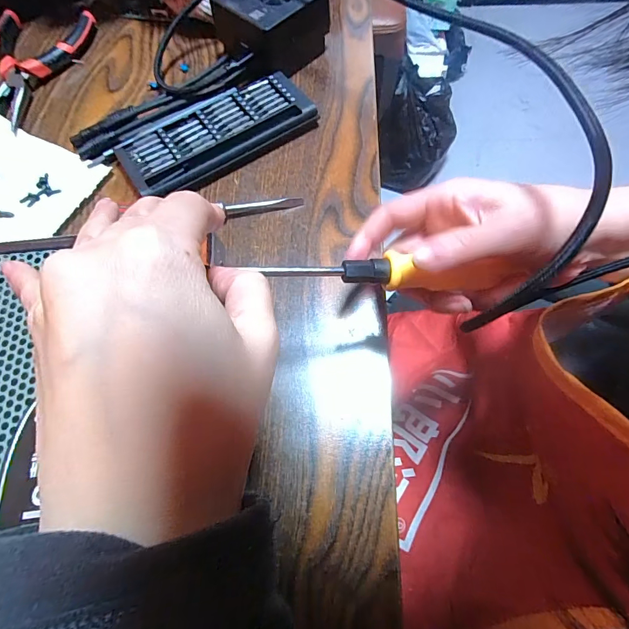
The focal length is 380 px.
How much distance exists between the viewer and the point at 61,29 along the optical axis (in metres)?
0.39

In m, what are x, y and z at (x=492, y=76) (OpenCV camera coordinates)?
(0.626, -0.835, 1.334)

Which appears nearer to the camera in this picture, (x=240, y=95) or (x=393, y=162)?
(x=240, y=95)

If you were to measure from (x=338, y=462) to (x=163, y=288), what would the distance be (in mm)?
159

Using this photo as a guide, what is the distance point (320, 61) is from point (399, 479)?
379mm

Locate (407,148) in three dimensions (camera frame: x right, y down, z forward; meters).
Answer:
(0.268, -0.475, 1.093)

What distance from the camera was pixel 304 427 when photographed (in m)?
0.23

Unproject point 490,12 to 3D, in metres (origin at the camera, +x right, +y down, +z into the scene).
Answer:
(0.683, -1.169, 1.473)

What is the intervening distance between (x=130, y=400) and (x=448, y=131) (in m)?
1.20

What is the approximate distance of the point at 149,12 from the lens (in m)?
0.38

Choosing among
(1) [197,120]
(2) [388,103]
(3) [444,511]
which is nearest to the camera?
(3) [444,511]

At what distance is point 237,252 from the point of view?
0.921ft

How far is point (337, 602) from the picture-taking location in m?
0.20

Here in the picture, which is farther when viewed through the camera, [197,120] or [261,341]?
[197,120]

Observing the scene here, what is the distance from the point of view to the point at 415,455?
1.060 ft

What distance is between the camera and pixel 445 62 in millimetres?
1339

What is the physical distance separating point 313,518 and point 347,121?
0.988ft

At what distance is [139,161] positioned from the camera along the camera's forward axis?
30.1 cm

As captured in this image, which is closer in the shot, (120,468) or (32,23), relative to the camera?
(120,468)

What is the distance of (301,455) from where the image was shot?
224 mm

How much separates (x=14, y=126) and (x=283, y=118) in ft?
0.74

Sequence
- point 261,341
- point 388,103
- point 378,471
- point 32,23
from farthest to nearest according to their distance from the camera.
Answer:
point 388,103 → point 32,23 → point 378,471 → point 261,341

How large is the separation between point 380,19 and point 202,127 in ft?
2.49
